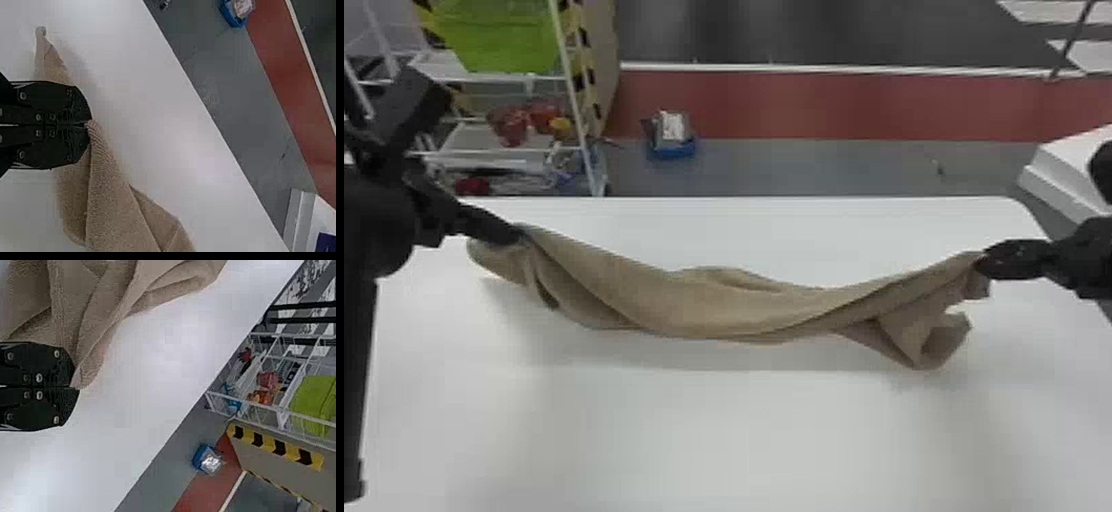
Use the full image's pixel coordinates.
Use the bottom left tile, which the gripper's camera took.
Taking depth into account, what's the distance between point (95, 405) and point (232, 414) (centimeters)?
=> about 142.9 cm
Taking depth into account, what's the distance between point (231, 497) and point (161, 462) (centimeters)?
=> about 150.4 cm
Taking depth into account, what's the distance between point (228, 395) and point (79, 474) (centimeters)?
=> about 137.8 cm
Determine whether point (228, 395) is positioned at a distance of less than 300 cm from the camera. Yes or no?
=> yes
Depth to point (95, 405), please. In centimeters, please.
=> about 33.6 cm
